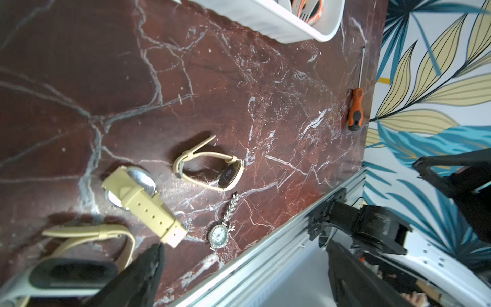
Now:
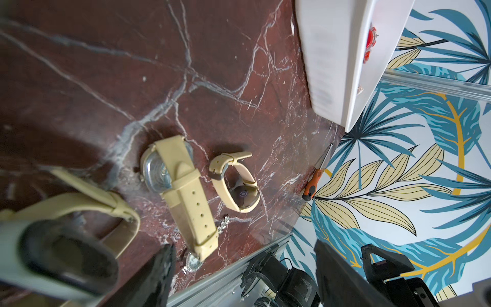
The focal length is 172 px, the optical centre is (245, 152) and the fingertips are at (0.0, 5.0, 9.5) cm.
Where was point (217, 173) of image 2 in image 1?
[178, 173]
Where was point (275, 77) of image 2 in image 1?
[192, 55]
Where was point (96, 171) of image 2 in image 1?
[81, 217]
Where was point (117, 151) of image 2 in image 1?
[86, 200]
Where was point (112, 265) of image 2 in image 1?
[110, 269]
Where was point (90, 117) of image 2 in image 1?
[51, 192]
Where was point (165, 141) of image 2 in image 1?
[110, 176]
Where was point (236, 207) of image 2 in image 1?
[218, 189]
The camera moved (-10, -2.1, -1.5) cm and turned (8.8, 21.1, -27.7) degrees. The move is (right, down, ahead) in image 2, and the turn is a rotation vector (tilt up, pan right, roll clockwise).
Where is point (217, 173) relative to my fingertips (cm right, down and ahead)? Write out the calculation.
Same point in image 1: (178, 173)
Lens distortion: small
Corrected for the turn = (178, 173) rotated by (-8.8, -21.1, 27.7) degrees = (78, 147)
Disparity in x = 78 − 217 = -139 px
Pixels from centre = 78 − 245 = -167 px
Depth = (focal length × move right − pixels from centre × move ahead) / disparity = (172 × (-10) − (-167) × (-1.5)) / (-139) = (-1720 − 250.5) / (-139) = -1970.5 / (-139) = 14.2 cm
Right of the camera = (x − centre x) × depth / focal length = (217 − 245) × 14.2 / 172 = -2.3 cm
Down from the camera = (y − centre y) × depth / focal length = (173 − 152) × 14.2 / 172 = 1.7 cm
Offset = (right, down, depth) − fingertips = (-2.3, 1.7, 14.2) − (0.0, 5.0, 9.5) = (-2.3, -3.3, 4.7) cm
Between the fingers? no
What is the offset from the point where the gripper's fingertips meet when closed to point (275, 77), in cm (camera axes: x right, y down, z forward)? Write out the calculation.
Same point in image 1: (192, 55)
Lens distortion: small
Corrected for the turn = (192, 55) rotated by (-8.8, -21.1, 27.7) degrees = (174, 47)
Disparity in x = 174 − 275 = -101 px
Pixels from centre = 174 − 245 = -71 px
Depth = (focal length × move right − pixels from centre × move ahead) / disparity = (172 × (-10) − (-71) × (-1.5)) / (-101) = (-1720 − 106.5) / (-101) = -1826.5 / (-101) = 18.1 cm
Right of the camera ≈ 3.2 cm
Down from the camera ≈ -7.5 cm
Offset = (right, down, depth) − fingertips = (3.2, -7.5, 18.1) − (0.0, 5.0, 9.5) = (3.2, -12.5, 8.6) cm
Between the fingers? no
